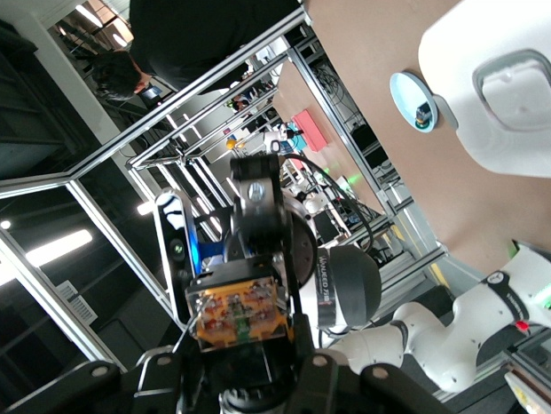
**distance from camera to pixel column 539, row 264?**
82.1 centimetres or so.

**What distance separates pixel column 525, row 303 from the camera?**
About 80.6 centimetres.

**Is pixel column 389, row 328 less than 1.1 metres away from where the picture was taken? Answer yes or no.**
Yes

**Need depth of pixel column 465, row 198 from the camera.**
105.0 centimetres.

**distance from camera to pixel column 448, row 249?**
It's 150.5 centimetres away.

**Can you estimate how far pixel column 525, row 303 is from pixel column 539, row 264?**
It's about 10.1 centimetres.

